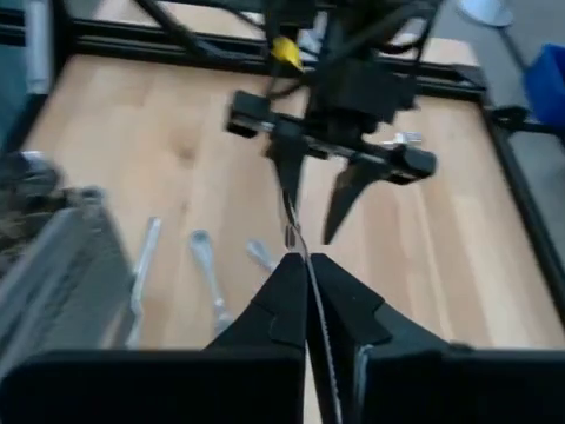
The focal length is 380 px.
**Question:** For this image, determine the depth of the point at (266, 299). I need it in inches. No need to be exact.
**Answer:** The point at (266, 299) sits about 3 in away.

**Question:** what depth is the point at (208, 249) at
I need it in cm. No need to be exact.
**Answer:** Estimated at 47 cm.

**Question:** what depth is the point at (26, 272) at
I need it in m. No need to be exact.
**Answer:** About 0.22 m.

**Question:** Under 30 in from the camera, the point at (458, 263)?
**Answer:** Yep

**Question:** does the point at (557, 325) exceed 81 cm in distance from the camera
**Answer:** Nope

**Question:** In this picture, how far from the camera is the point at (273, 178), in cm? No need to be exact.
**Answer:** 54 cm.

